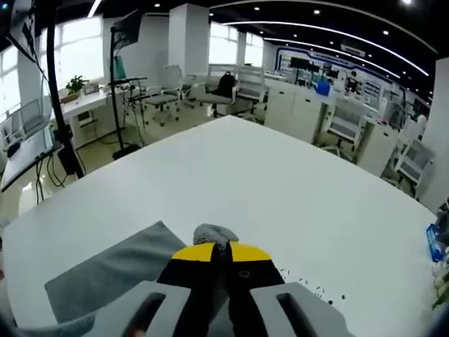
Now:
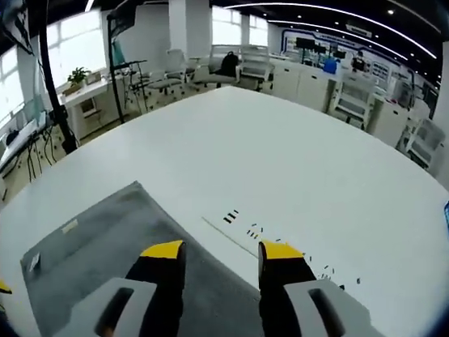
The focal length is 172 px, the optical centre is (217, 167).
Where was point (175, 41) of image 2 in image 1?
[174, 56]
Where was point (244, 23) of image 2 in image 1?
[241, 40]
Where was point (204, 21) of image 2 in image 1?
[202, 37]
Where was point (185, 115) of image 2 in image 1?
[193, 149]
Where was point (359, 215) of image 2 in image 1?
[345, 246]
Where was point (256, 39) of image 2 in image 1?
[251, 56]
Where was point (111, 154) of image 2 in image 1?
[125, 187]
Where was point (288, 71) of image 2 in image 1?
[283, 94]
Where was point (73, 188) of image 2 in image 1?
[90, 220]
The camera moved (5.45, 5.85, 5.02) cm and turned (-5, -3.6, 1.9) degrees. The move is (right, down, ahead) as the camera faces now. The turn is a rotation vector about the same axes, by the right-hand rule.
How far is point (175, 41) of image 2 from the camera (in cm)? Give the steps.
Same point in image 1: (174, 56)
Lens distortion: too large to triangulate
Depth ≈ 325.8 cm
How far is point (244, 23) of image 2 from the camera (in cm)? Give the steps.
Same point in image 1: (241, 40)
Lens distortion: too large to triangulate
Depth ≈ 438.7 cm
